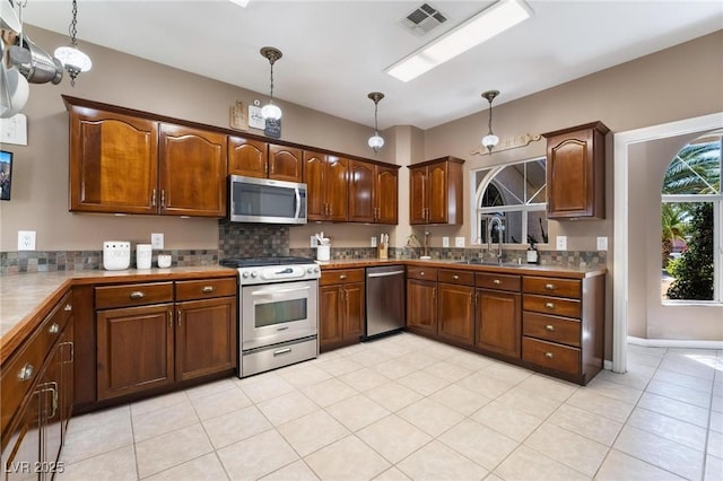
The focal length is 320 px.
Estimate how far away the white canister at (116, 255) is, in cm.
249.4
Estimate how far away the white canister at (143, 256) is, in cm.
265.4
